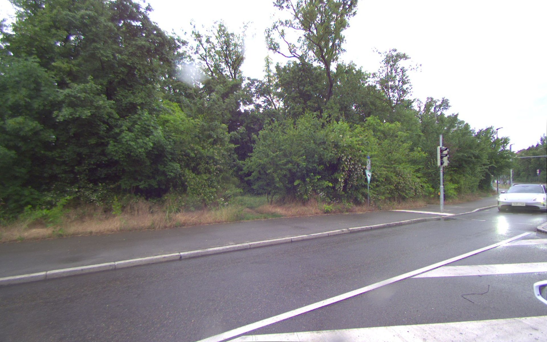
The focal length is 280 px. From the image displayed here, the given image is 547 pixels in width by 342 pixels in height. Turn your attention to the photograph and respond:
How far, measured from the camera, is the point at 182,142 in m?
12.1

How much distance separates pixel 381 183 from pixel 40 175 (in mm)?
16182

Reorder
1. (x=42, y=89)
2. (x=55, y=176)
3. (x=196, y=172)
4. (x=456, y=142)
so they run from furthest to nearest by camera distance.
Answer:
1. (x=456, y=142)
2. (x=196, y=172)
3. (x=55, y=176)
4. (x=42, y=89)

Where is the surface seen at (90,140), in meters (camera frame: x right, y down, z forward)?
(-6.17, -1.04, 9.35)

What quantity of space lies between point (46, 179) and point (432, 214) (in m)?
15.3

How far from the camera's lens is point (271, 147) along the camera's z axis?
14.3 metres

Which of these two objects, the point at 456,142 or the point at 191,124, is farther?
the point at 456,142

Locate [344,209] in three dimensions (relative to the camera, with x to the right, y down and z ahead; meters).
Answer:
(3.43, 1.73, 13.86)

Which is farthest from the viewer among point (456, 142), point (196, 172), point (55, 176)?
point (456, 142)

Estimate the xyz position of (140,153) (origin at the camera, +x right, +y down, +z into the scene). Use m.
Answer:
(-4.77, -0.68, 9.94)

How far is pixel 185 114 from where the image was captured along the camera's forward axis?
495 inches

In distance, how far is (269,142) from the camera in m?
14.2

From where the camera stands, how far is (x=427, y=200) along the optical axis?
2011cm

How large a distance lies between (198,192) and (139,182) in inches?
91.5

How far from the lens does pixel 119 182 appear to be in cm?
1058

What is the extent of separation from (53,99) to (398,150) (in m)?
15.7

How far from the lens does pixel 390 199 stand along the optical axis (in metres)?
16.7

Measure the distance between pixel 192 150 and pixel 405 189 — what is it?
1251 cm

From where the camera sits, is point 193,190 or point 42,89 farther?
point 193,190

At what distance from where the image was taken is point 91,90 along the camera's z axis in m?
9.25

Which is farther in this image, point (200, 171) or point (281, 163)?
point (281, 163)

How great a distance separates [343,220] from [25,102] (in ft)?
36.3

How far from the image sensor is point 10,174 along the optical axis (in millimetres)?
9025
